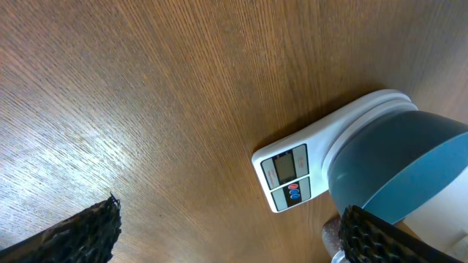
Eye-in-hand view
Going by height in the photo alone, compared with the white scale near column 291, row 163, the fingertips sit lower.
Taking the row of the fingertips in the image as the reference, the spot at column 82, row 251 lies below it.
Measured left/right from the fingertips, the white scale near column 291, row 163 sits 2.7 in right.
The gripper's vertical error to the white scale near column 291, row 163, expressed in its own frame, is 3.4 in down.
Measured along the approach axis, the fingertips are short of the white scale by 6.6 in.
